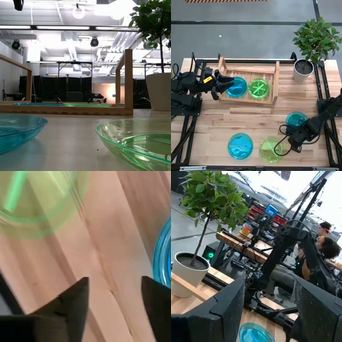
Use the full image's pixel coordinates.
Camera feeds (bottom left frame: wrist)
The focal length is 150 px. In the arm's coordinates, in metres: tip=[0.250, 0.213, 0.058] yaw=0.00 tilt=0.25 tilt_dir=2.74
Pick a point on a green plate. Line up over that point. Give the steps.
Green plate: pixel (22, 200)
Where the gripper would land: (123, 259)
Error right in the picture ≈ -0.113 m
Error up in the picture ≈ 0.063 m
Picture right, in the arm's axes = (cos(yaw), sin(yaw)) = (cos(0.00), sin(0.00)) = (1.000, 0.000)
Picture up, in the arm's axes = (-sin(yaw), cos(yaw)) = (0.000, 1.000)
Move = error right × picture right + error up × picture up = -0.113 × (1.000, 0.000) + 0.063 × (0.000, 1.000) = (-0.113, 0.063) m
Goal = tip + move = (0.250, 0.213) + (-0.113, 0.063) = (0.137, 0.276) m
Distance to move = √((-0.113)² + 0.063²) = 0.129 m
Already lined up (within 0.02 m)? 0.129 ≥ 0.02, so no
